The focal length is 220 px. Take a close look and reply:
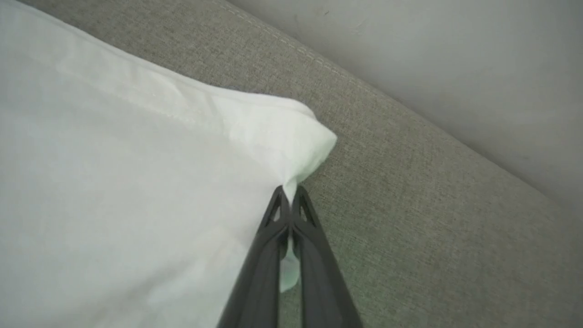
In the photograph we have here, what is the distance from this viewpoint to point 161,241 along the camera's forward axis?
10.2 centimetres

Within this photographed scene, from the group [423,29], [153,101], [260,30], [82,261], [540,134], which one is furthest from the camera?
[540,134]

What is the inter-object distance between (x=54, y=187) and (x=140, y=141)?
0.134ft

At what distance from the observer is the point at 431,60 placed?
7.50 inches

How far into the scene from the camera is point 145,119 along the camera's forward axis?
0.114 meters

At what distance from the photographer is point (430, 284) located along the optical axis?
122 mm

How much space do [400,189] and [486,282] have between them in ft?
0.262

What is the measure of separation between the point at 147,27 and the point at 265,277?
141mm

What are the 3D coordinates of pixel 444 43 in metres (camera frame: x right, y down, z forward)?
(0.120, -0.094, 0.170)

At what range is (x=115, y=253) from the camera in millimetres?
98

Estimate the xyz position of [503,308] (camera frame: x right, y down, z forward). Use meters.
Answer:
(0.133, 0.090, 0.131)

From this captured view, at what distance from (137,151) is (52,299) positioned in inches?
2.80

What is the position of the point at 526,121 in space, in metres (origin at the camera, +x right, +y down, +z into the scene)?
(0.221, -0.039, 0.199)

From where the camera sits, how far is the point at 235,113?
4.71 inches

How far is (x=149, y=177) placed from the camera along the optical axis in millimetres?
108

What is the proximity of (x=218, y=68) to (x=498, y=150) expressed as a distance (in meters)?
0.316

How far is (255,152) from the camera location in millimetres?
119

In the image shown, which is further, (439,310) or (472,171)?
(472,171)

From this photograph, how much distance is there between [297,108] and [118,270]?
11.2 cm

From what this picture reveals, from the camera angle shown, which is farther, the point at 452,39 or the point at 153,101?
the point at 452,39

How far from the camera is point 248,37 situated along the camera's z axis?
0.440 feet

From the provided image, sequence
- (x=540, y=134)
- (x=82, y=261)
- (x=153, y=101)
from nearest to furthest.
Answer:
(x=82, y=261), (x=153, y=101), (x=540, y=134)

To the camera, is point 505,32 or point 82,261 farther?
point 505,32
